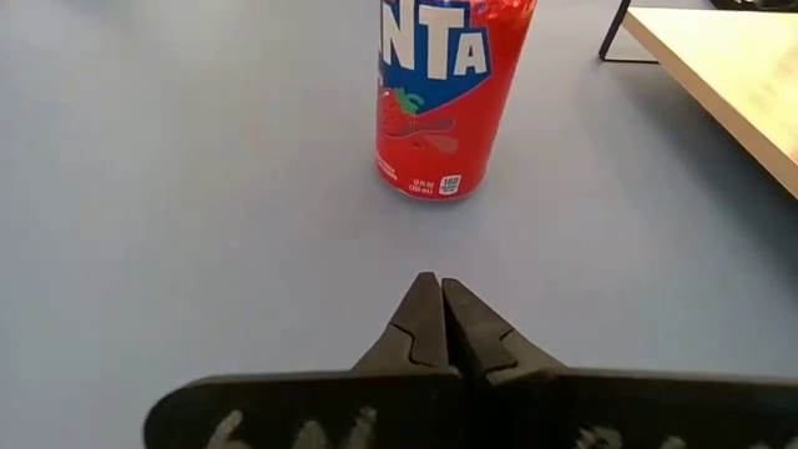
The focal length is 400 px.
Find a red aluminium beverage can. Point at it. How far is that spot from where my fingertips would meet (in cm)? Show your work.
Where the fingertips would meet: pixel (440, 295), depth: about 10.9 cm
Red aluminium beverage can: pixel (450, 39), depth: about 15.7 cm
Ahead = object depth - fingertip depth = 15.7 - 10.9 = 4.8 cm
Right of the fingertips: about 0.9 cm
Down from the fingertips: about -9.1 cm
Straight-line distance = sqrt(ahead^2 + right^2 + down^2) = sqrt(4.8^2 + 0.9^2 + (-9.1)^2) = 10.3 cm
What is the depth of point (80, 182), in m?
0.225
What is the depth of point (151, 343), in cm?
17.1
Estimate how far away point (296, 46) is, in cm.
34.5
